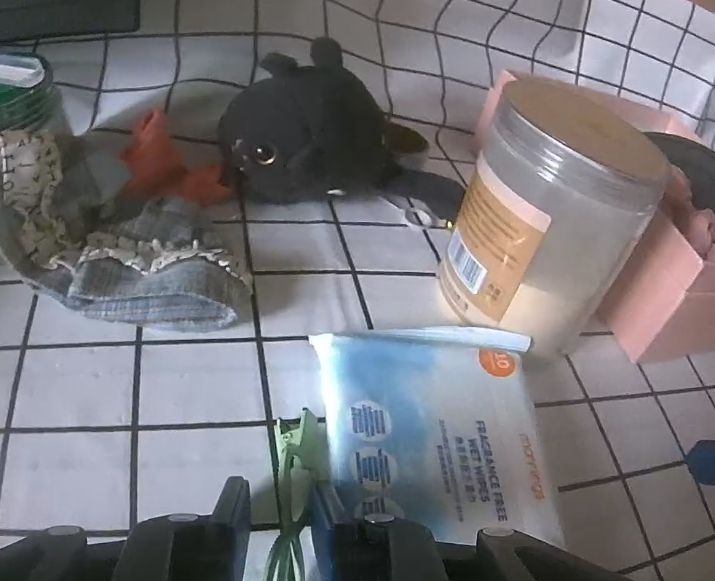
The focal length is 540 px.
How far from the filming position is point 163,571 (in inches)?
2.79

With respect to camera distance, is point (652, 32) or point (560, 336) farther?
point (652, 32)

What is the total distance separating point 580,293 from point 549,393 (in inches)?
1.87

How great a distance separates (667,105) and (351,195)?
1.158ft

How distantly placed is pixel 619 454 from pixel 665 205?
0.156 m

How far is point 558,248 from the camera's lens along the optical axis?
0.619 ft

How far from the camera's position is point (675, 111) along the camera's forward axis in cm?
43.7

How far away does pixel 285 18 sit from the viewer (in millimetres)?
304

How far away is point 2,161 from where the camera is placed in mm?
169

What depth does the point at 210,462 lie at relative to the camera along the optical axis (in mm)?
167

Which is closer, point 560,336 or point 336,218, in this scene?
point 560,336

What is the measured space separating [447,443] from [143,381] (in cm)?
11.0

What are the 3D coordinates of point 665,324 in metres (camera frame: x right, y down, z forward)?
(0.148, 0.011, 0.230)

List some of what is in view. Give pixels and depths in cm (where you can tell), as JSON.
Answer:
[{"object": "light green looped hair tie", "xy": [293, 502]}, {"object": "orange label", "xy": [498, 243], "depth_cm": 20.2}, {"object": "black grid", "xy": [135, 385], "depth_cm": 18.2}]

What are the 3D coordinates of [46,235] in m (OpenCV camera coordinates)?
(-0.124, -0.026, 0.194)

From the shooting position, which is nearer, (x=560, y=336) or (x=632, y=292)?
(x=560, y=336)

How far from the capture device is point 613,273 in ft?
0.658

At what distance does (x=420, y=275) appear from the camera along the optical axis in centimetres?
26.0
